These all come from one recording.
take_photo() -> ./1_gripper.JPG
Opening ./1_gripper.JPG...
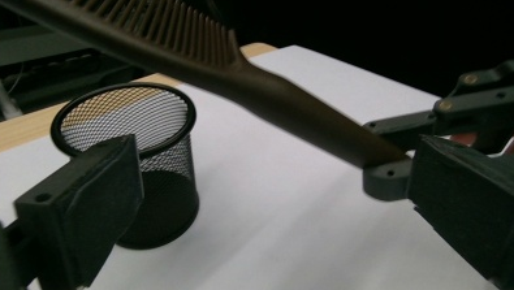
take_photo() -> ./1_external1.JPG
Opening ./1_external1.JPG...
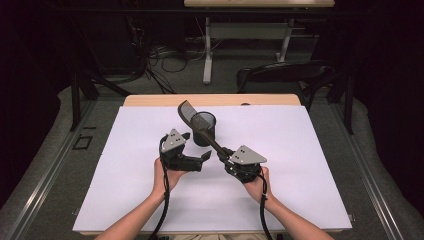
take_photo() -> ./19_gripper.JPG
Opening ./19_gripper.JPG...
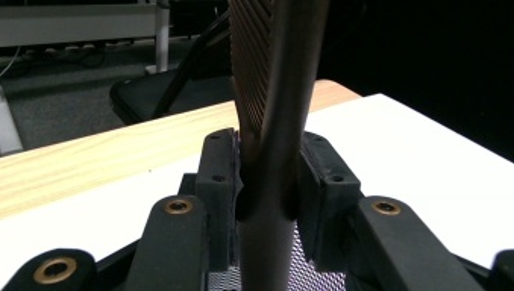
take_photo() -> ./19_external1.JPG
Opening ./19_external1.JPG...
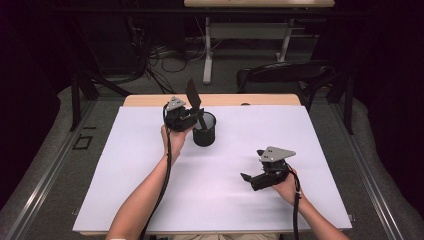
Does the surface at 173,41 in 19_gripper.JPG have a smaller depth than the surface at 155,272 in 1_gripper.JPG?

no

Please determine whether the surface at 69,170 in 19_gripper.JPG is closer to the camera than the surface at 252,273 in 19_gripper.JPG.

no

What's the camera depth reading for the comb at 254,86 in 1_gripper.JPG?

10.0 cm

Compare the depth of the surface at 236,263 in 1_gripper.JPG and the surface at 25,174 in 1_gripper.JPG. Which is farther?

the surface at 25,174 in 1_gripper.JPG

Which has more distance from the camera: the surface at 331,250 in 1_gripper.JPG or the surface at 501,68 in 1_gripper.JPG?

the surface at 331,250 in 1_gripper.JPG

